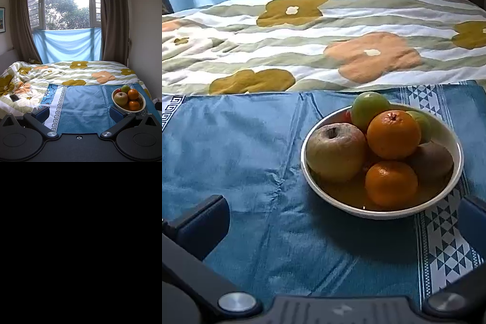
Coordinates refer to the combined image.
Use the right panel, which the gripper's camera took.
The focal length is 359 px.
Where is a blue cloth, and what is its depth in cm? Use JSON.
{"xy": [240, 164], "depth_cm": 47.8}
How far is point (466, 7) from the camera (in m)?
1.367
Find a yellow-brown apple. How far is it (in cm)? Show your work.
Location: (336, 153)
Edge pixels: (305, 153), (367, 153)
Span in pixels = 367 - 305 = 62 px
Real span ≈ 7.3 cm
Distance = focal length · real span / span in pixels = 359 · 7.3 / 62 = 42.3 cm
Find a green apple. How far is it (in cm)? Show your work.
Location: (371, 108)
Edge pixels: (351, 121), (383, 96)
Span in pixels = √((383 - 351)² + (121 - 96)²) = 41 px
Real span ≈ 5.1 cm
Distance = focal length · real span / span in pixels = 359 · 5.1 / 41 = 44.7 cm
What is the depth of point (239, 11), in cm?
143.0
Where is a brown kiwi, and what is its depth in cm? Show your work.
Location: (434, 161)
Edge pixels: (419, 145), (443, 177)
Span in pixels = √((443 - 419)² + (177 - 145)²) = 40 px
Real span ≈ 4.8 cm
Distance = focal length · real span / span in pixels = 359 · 4.8 / 40 = 43.1 cm
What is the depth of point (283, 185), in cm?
44.2
